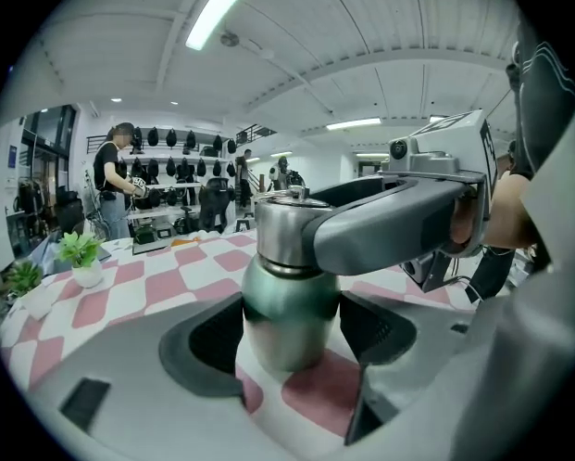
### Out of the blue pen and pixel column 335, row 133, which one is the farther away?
I can't see the blue pen here.

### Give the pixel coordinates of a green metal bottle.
column 289, row 312

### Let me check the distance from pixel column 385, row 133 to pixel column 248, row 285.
16.1 feet.

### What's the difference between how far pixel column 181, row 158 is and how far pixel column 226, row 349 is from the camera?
4.8 feet.

